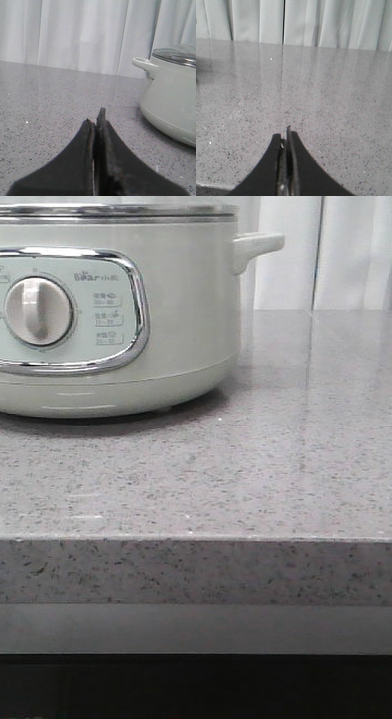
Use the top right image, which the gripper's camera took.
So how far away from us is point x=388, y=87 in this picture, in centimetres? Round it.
44 centimetres
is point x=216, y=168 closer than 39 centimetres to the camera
yep
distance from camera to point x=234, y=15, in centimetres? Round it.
71 centimetres
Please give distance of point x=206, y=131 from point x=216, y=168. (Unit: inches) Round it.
3 inches
